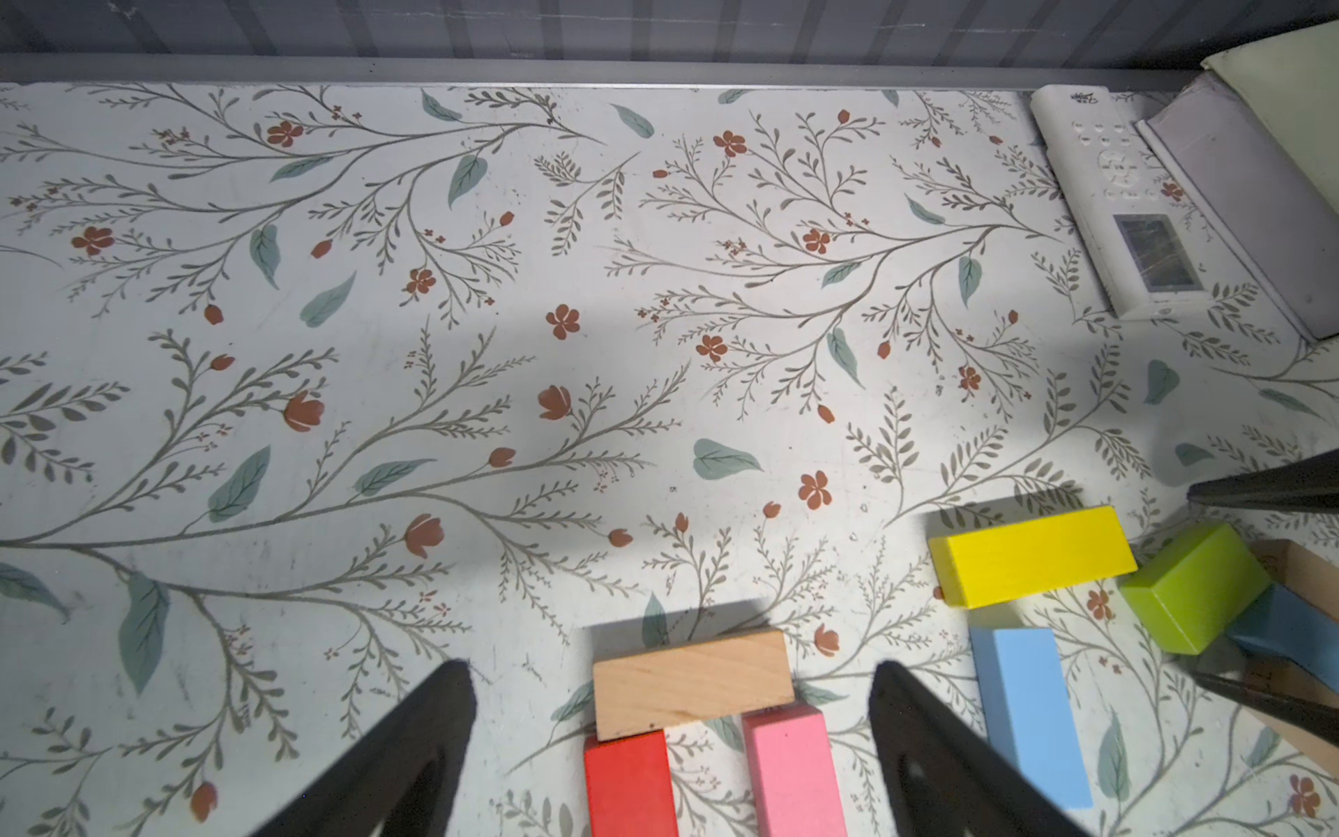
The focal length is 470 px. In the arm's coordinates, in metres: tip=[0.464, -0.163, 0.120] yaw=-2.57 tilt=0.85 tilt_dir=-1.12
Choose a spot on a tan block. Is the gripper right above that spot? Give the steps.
Tan block: at (692, 681)
Where the gripper would land: (637, 649)
Error right in the image ≈ 0.020 m
Error up in the image ≈ -0.011 m
Image right, in the arm's axes = (cos(yaw), sin(yaw)) = (cos(-2.57), sin(-2.57)) = (-0.841, -0.541)
Image up, in the arm's axes = (-sin(yaw), cos(yaw)) = (0.541, -0.841)
Move = error right × image right + error up × image up = 0.020 × (-0.841, -0.541) + (-0.011) × (0.541, -0.841) = (-0.023, -0.002) m
New position = tip + move = (0.464, -0.163) + (-0.023, -0.002) = (0.441, -0.165) m
Distance to move = √((-0.023)² + (-0.002)²) = 0.023 m
Lined up (within 0.02 m)? 0.023 ≥ 0.02, so no
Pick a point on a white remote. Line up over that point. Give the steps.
White remote: at (1115, 210)
Where the gripper would land: (637, 649)
Error right in the image ≈ 0.276 m
Error up in the image ≈ 0.217 m
Image right, in the arm's axes = (cos(yaw), sin(yaw)) = (cos(-2.57), sin(-2.57)) = (-0.841, -0.541)
Image up, in the arm's axes = (-sin(yaw), cos(yaw)) = (0.541, -0.841)
Move = error right × image right + error up × image up = 0.276 × (-0.841, -0.541) + 0.217 × (0.541, -0.841) = (-0.115, -0.332) m
New position = tip + move = (0.464, -0.163) + (-0.115, -0.332) = (0.349, -0.495) m
Distance to move = √((-0.115)² + (-0.332)²) = 0.351 m
Lined up already (within 0.02 m)? 0.351 ≥ 0.02, so no
